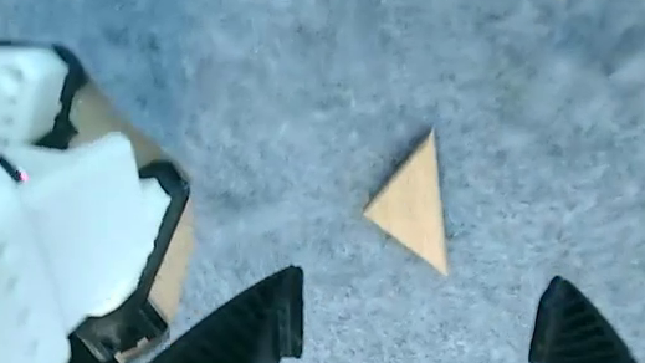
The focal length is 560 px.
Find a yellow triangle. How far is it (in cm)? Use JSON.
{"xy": [408, 208], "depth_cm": 17.2}
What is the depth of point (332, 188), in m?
0.182
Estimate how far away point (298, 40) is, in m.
0.163
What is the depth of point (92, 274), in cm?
13.5
